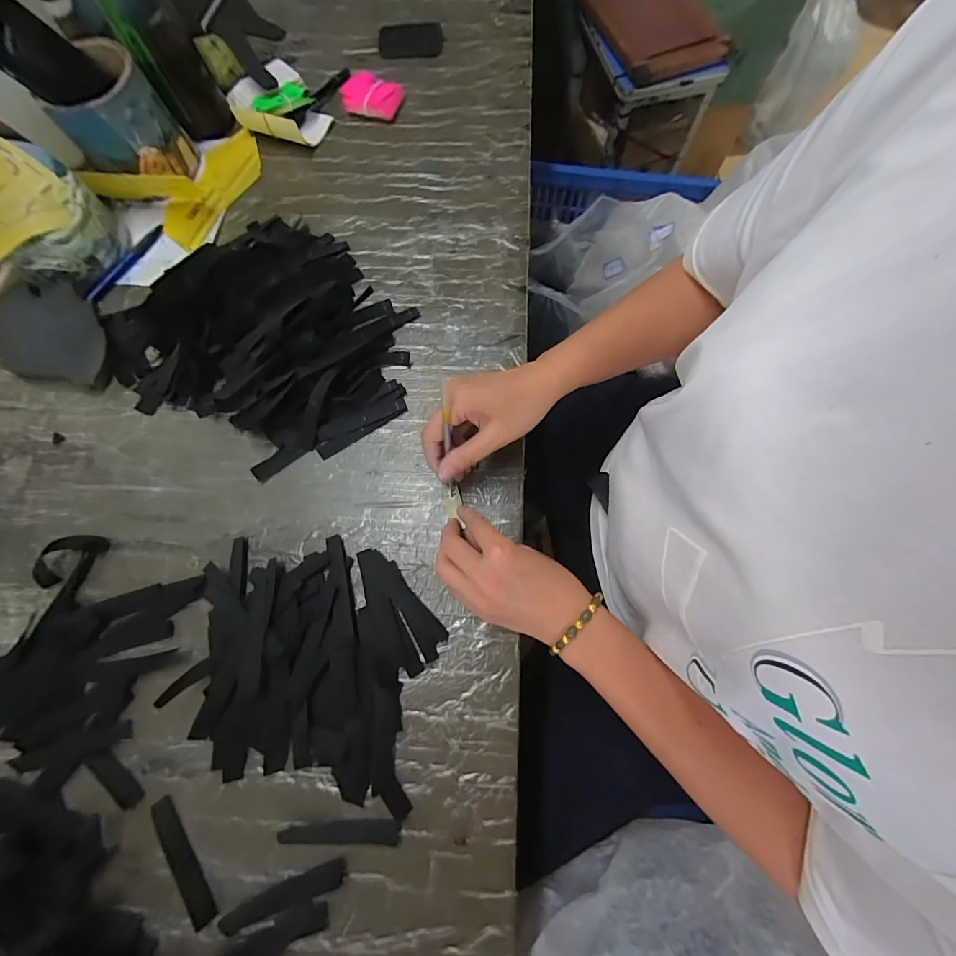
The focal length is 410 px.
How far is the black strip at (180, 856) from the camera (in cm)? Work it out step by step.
Endpoints: (158, 800), (209, 925)
Actual span ≈ 10.2 cm
Span in pixels = √((209 − 158)² + (925 − 800)²) = 135 px
Depth = focal length × actual span ÷ span in pixels = 410 × 10.2 ÷ 135 = 31.0 cm
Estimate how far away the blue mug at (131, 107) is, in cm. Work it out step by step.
Endpoints: (83, 40), (193, 177)
Actual span ≈ 19.8 cm
Span in pixels = √((193 − 83)² + (177 − 40)²) = 176 px
Depth = focal length × actual span ÷ span in pixels = 410 × 19.8 ÷ 176 = 46.1 cm
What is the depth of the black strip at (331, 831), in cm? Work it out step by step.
Endpoints: (278, 832), (401, 832)
Actual span ≈ 9.3 cm
Span in pixels = 401 − 278 = 123 px
Depth = focal length × actual span ÷ span in pixels = 410 × 9.3 ÷ 123 = 31.0 cm
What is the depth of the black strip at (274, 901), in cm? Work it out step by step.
Endpoints: (218, 925), (347, 868)
Actual span ≈ 10.3 cm
Span in pixels = √((347 − 218)² + (925 − 868)²) = 141 px
Depth = focal length × actual span ÷ span in pixels = 410 × 10.3 ÷ 141 = 30.0 cm
